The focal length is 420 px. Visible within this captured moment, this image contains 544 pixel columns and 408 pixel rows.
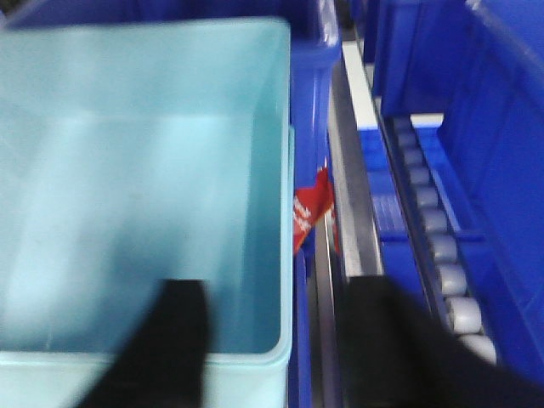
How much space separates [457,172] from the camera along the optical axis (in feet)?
1.671

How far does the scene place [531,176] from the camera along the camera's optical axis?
1.152 ft

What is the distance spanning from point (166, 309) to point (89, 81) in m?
0.324

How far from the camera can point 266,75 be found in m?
0.351

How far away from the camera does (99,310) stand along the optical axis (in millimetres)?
301

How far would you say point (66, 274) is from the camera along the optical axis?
32.2 centimetres

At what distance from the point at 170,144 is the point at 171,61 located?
0.075 meters

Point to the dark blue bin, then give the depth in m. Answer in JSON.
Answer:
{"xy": [309, 103], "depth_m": 0.362}

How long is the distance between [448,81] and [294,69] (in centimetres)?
27.7

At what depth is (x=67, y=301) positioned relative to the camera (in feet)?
1.016

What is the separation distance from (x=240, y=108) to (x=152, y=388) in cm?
32.9

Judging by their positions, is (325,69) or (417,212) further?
(417,212)

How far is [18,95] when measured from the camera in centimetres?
37.1

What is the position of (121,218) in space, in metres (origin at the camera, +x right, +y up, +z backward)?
(-0.121, -0.023, -0.340)

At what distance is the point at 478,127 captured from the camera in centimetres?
44.4

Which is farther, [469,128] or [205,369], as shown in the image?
[469,128]

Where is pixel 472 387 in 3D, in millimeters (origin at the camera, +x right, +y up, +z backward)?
(33, -32, -69)

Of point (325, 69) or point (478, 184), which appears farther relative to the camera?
point (478, 184)
